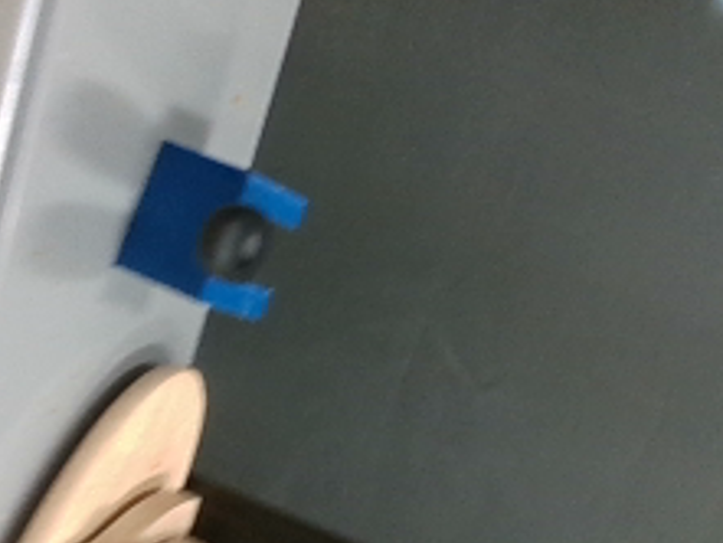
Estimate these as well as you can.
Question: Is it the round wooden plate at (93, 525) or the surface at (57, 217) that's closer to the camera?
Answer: the surface at (57, 217)

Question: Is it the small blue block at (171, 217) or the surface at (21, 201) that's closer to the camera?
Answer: the surface at (21, 201)

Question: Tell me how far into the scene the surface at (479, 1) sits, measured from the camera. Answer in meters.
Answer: 0.569 meters

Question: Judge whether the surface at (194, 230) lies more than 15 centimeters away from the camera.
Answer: yes

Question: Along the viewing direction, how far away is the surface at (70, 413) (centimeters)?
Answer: 37.8 centimeters

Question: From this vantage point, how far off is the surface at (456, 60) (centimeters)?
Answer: 57.6 centimeters

